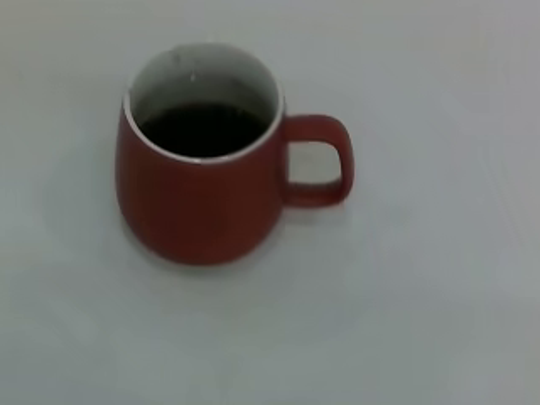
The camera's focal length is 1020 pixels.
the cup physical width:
10.1cm.
